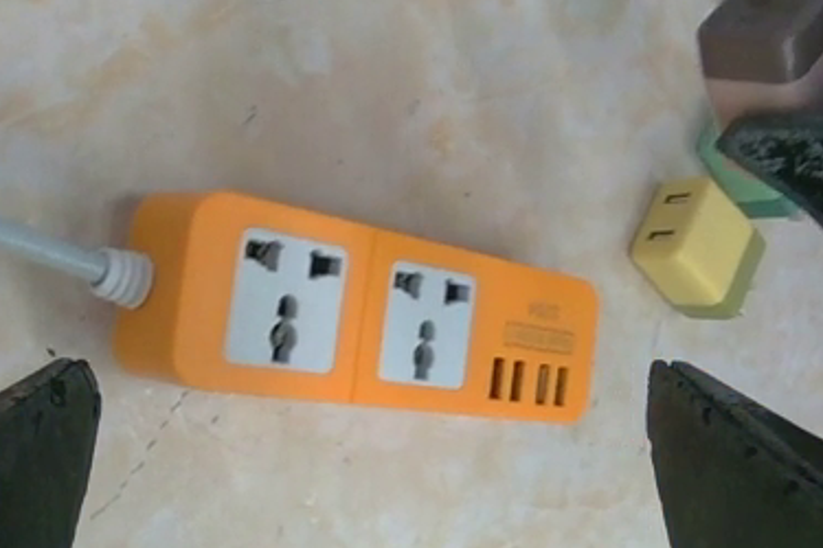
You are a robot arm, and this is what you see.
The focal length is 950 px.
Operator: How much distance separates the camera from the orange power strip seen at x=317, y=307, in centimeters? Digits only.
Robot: 24.5
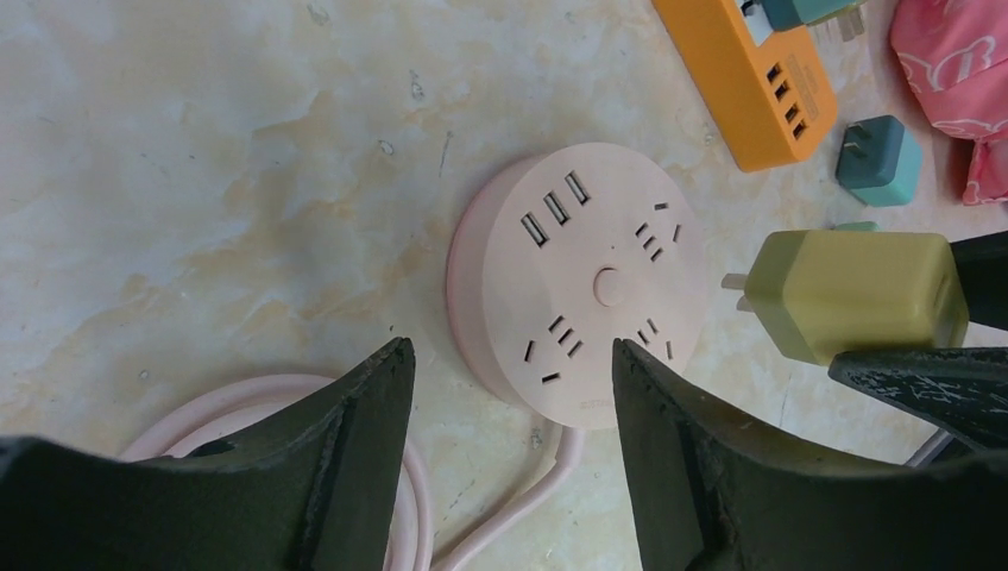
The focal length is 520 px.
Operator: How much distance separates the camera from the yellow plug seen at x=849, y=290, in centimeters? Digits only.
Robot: 12.9
